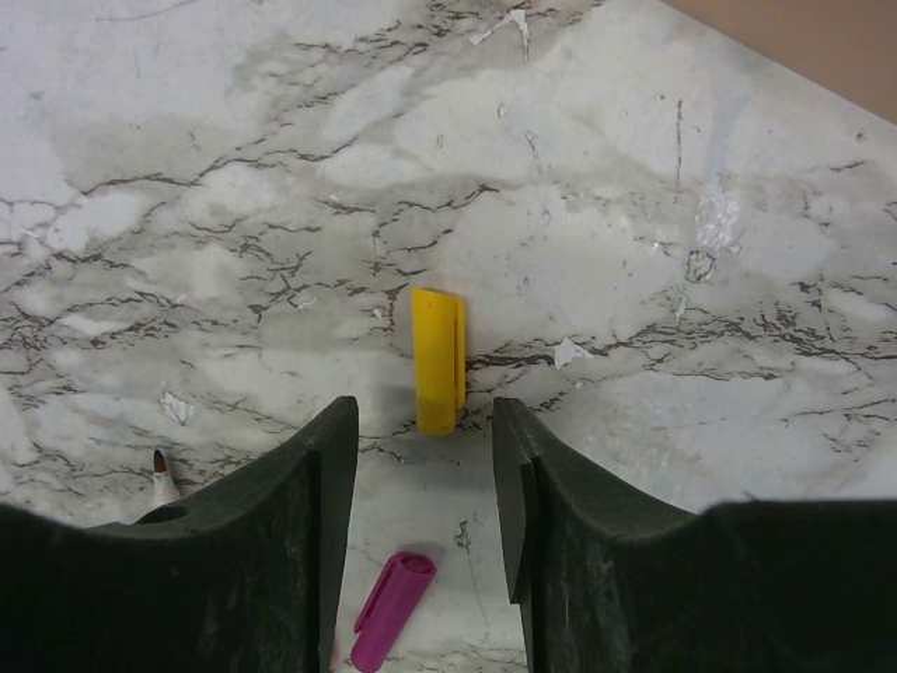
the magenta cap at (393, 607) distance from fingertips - 6.8 centimeters
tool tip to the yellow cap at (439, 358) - 1.4 centimeters
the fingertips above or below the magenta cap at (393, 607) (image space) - above
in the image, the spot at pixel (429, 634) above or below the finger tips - below
